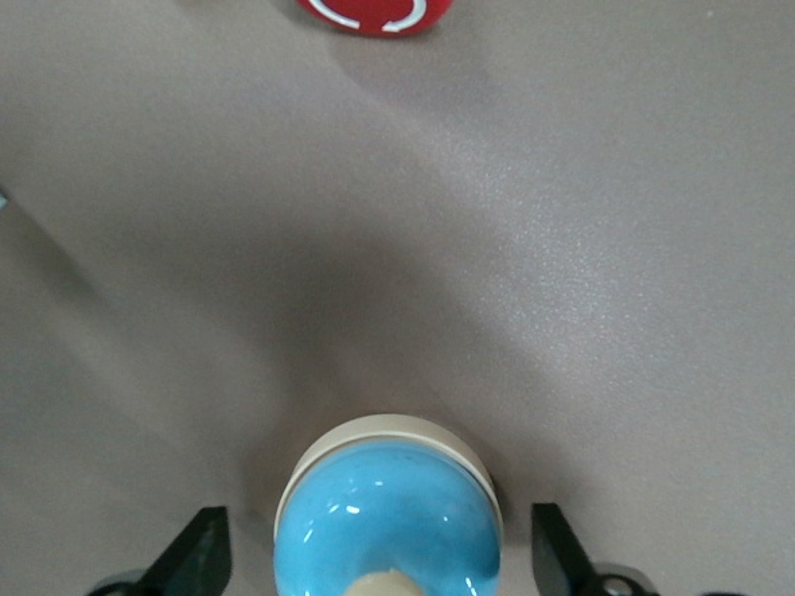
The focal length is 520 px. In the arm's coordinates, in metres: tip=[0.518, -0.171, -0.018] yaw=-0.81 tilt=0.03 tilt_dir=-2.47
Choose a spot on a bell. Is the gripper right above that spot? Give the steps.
Bell: pixel (389, 538)
Where the gripper would land: (380, 514)
Gap right in the image ≈ 0.005 m
Gap up in the image ≈ 0.020 m (measured in the arm's xy plane; from this camera angle, the point appears below the landing spot)
Image right, in the arm's axes = (cos(yaw), sin(yaw)) = (cos(-0.81), sin(-0.81)) = (0.689, -0.724)
Image up, in the arm's axes = (-sin(yaw), cos(yaw)) = (0.724, 0.689)
Move = gap right · image right + gap up · image up = 0.005 · (0.689, -0.724) + 0.020 · (0.724, 0.689) = (0.018, 0.010) m
Target = tip + move = (0.518, -0.171) + (0.018, 0.010) = (0.536, -0.161) m
Distance to move = √(0.018² + 0.010²) = 0.021 m
Lined up (within 0.02 m)? 0.021 ≥ 0.02, so no
